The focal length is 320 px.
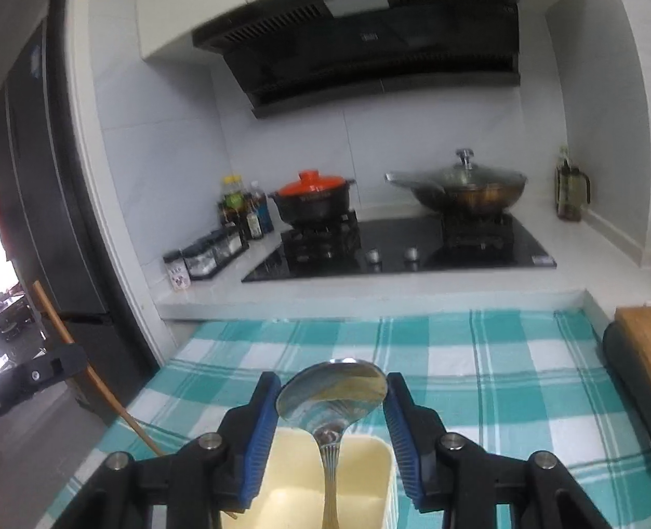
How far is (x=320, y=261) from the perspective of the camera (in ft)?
2.63

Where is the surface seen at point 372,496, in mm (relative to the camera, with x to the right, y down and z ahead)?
(48, 237, 264)

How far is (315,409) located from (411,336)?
46.4 centimetres

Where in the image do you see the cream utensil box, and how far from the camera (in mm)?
(288, 526), 255 mm

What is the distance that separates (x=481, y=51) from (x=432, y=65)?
162 mm

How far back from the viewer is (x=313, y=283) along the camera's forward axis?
2.317 feet

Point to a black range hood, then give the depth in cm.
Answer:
(377,35), 72.1 cm

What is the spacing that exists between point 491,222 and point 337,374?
73.0 centimetres

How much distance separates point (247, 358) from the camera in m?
0.58

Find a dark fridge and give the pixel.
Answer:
[35, 185]

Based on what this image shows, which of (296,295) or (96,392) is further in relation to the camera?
(96,392)

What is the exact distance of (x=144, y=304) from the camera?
2.455ft

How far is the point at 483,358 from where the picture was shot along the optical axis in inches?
17.71

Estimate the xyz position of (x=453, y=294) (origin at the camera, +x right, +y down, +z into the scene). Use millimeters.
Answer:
(235, 53, 555)

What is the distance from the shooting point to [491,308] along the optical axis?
0.54 metres

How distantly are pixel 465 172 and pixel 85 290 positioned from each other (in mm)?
1135

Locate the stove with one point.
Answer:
(403,253)

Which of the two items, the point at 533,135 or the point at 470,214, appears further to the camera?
the point at 533,135

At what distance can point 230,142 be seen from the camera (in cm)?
115.4

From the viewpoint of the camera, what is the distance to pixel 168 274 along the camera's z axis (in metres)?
0.84

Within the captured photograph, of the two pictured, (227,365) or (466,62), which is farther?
(466,62)

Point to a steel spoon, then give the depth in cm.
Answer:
(331, 419), 11.0 cm
